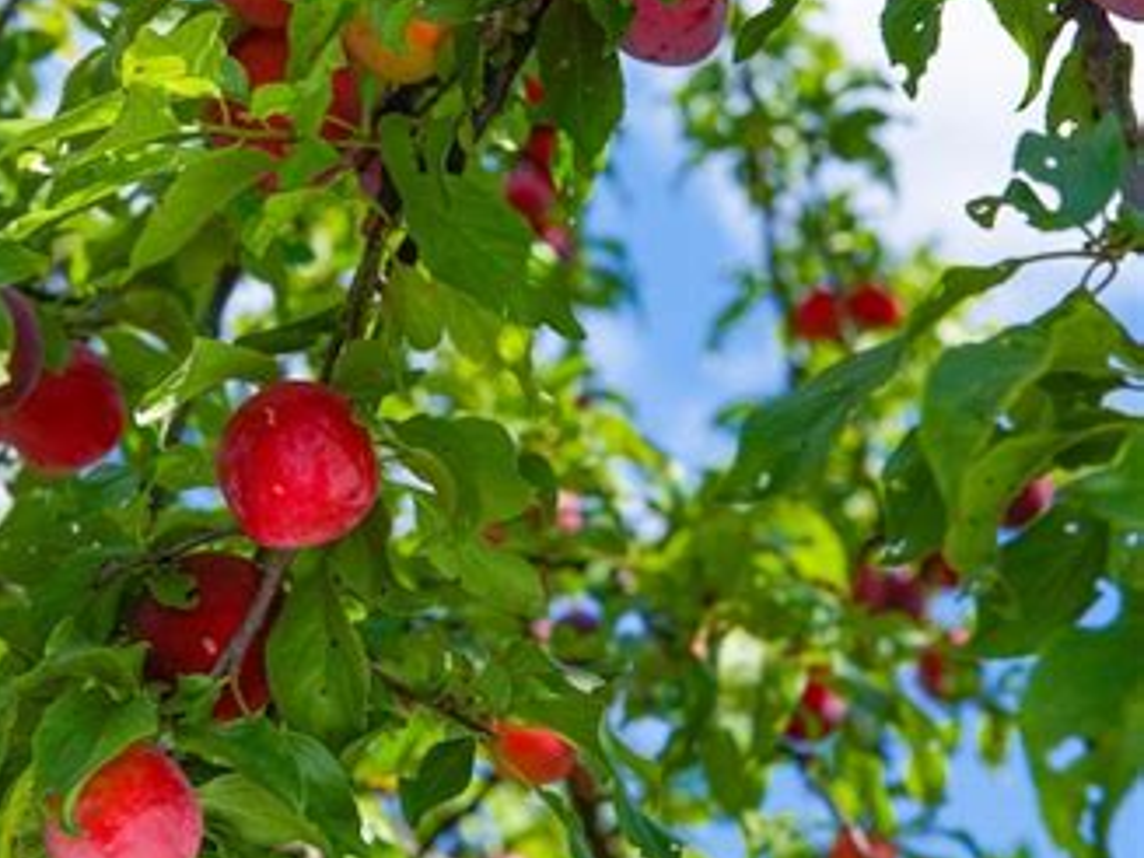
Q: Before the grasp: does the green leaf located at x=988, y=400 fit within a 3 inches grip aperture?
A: Yes
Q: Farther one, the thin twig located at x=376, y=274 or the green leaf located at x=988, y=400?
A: The thin twig
